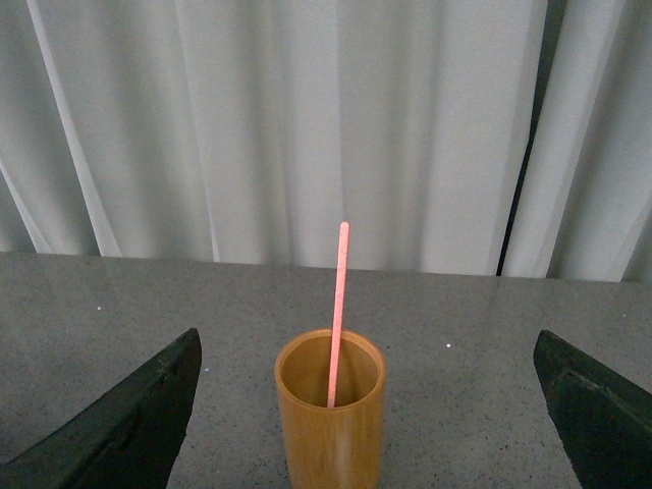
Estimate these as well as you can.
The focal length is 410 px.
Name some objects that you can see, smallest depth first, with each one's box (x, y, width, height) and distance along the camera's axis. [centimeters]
- orange cup: [275, 329, 111, 160], 27.5 cm
- pink straw: [327, 221, 22, 187], 30.0 cm
- white curtain: [0, 0, 652, 280], 55.2 cm

